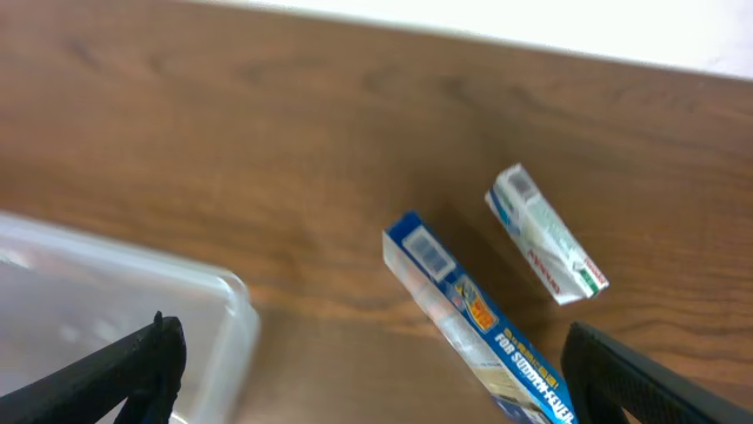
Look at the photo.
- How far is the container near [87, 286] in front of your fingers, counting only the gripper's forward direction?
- ~19.7 cm.
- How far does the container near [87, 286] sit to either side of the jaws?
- Left 24.9 cm.
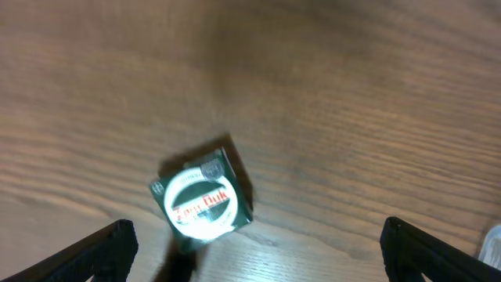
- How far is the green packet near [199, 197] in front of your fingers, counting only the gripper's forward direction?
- ~8.5 cm.
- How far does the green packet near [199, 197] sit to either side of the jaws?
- Left 4.0 cm.
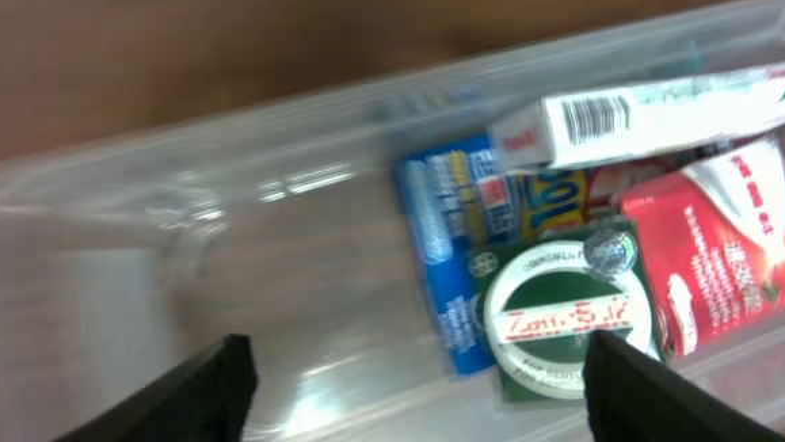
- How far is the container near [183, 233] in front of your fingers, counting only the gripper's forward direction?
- ~10.6 cm.
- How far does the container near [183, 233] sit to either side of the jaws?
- Left 10.4 cm.
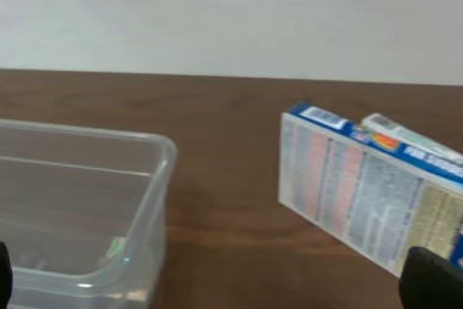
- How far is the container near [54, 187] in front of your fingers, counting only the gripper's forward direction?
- ~20.9 cm.
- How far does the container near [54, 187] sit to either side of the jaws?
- Left 12.9 cm.
